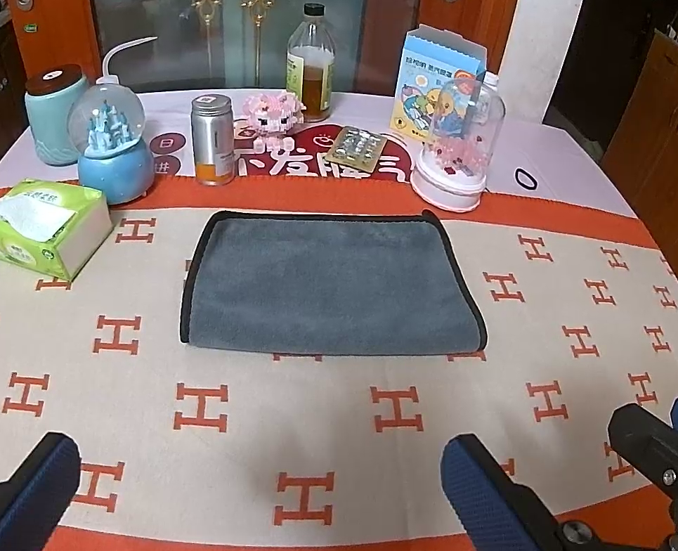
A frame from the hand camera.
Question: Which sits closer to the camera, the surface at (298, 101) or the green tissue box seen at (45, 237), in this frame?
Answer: Should be the green tissue box seen at (45, 237).

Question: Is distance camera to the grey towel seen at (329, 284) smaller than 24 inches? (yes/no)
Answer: yes

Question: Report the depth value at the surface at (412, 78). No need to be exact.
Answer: I'd say 25 inches.

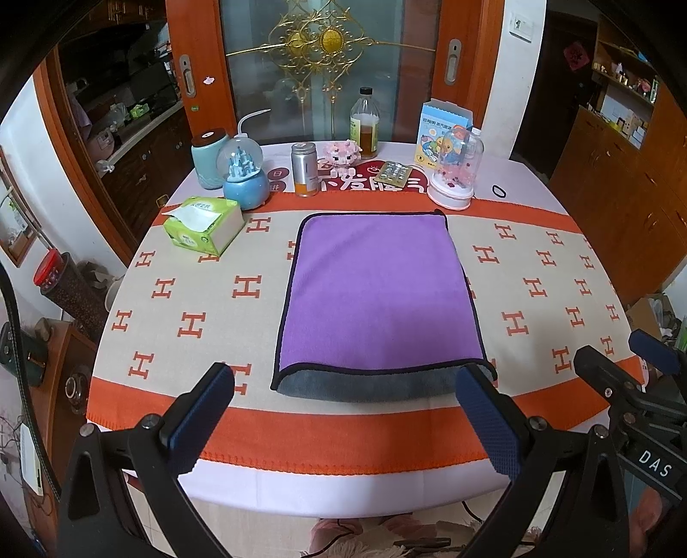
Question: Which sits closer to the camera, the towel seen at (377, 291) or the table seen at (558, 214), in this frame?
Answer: Should be the towel.

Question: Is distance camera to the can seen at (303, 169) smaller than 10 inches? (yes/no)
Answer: no

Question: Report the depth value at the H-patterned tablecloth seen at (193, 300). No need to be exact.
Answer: I'd say 15 inches.

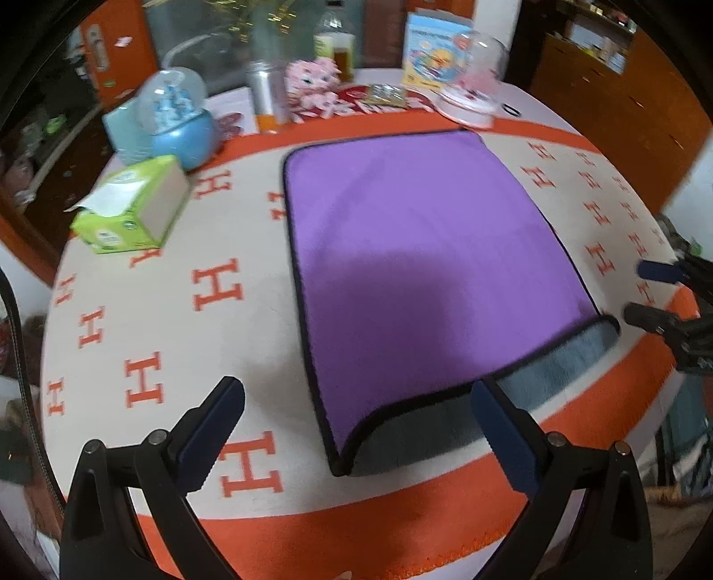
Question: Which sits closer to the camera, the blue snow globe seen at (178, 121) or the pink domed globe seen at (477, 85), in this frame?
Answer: Should be the blue snow globe.

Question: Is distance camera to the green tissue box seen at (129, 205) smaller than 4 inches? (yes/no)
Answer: no

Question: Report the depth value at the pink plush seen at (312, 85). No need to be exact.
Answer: I'd say 13 inches.

